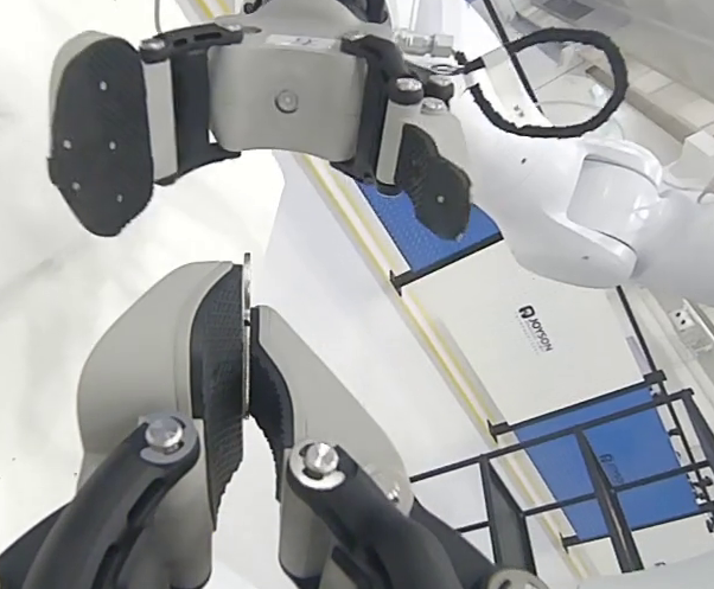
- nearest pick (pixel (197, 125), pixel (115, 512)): pixel (115, 512)
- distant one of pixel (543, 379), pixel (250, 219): pixel (543, 379)
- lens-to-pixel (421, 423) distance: 3.43 m
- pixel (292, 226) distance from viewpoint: 2.82 m
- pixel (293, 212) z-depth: 2.90 m
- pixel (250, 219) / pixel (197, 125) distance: 0.40 m
